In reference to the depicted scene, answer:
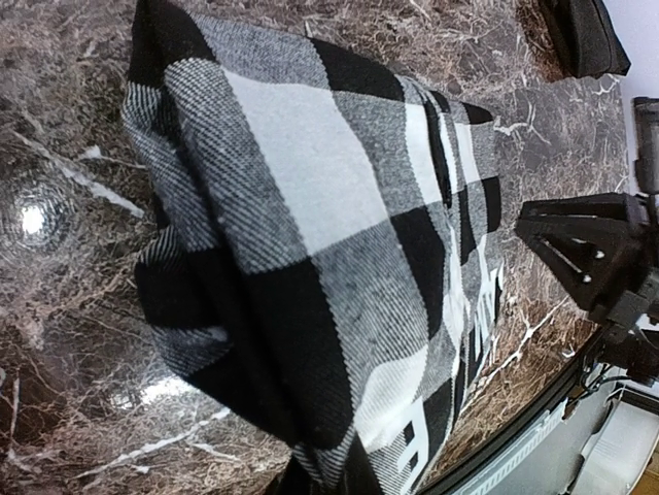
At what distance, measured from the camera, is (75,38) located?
5.07 inches

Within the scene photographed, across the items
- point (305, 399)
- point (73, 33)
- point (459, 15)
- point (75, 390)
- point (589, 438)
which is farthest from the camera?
point (589, 438)

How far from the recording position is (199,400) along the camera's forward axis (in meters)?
0.19

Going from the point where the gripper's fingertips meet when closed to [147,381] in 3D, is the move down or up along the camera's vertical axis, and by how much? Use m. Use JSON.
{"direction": "down", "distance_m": 0.020}

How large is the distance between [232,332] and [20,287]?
0.495 ft

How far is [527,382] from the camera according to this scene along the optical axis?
35.7 centimetres

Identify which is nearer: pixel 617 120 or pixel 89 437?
pixel 89 437

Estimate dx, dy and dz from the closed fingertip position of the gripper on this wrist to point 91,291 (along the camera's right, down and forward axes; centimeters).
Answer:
(-11.9, -3.2, 6.1)

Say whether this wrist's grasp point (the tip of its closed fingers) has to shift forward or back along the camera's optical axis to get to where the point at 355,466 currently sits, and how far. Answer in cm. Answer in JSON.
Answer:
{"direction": "back", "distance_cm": 2.6}

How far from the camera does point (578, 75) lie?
299 millimetres

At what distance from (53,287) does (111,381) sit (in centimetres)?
6.0

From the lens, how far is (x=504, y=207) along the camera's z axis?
0.28 metres

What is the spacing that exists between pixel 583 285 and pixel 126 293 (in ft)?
0.90

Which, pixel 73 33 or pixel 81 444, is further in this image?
pixel 81 444

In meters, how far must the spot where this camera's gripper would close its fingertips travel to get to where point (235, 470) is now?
0.16

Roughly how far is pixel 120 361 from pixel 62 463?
0.295 ft

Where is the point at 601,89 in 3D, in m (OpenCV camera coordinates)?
(0.431, -0.244, 0.383)

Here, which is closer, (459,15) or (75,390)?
(75,390)

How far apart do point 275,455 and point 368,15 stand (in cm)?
30.4

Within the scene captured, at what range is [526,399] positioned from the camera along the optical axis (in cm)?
36.5

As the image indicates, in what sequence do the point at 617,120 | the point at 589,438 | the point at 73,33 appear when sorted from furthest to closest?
the point at 589,438
the point at 617,120
the point at 73,33

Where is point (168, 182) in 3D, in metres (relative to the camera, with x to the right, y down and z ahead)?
(-0.031, -0.013, 0.066)

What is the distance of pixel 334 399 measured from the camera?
0.234ft

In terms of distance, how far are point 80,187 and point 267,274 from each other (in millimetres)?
136

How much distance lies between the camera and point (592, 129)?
368mm

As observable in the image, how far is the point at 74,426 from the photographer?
153mm

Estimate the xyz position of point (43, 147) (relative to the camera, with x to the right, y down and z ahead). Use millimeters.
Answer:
(-137, -50, 132)
